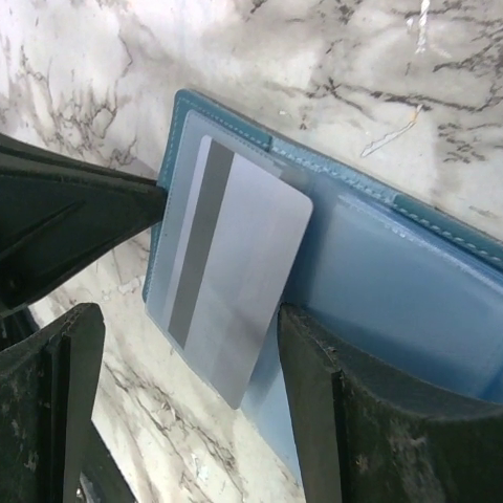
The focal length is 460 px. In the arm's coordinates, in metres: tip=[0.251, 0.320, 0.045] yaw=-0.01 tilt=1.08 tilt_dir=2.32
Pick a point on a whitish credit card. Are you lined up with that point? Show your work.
Whitish credit card: pixel (237, 227)
Spot straight below the gripper: (239, 299)
Gap right in the picture ≈ 0.000 m
Gap up in the picture ≈ 0.026 m
Picture right, in the arm's axes = (cos(yaw), sin(yaw)) = (cos(-0.01), sin(-0.01)) = (1.000, -0.010)
Picture up, in the arm's axes = (-sin(yaw), cos(yaw)) = (0.010, 1.000)
Move = gap right × picture right + gap up × picture up = 0.000 × (1.000, -0.010) + 0.026 × (0.010, 1.000) = (0.000, 0.026) m
Target = tip + move = (0.251, 0.320) + (0.000, 0.026) = (0.251, 0.346) m
Length of the move = √(0.000² + 0.026²) = 0.026 m
Lined up (within 0.02 m)? 0.026 ≥ 0.02, so no
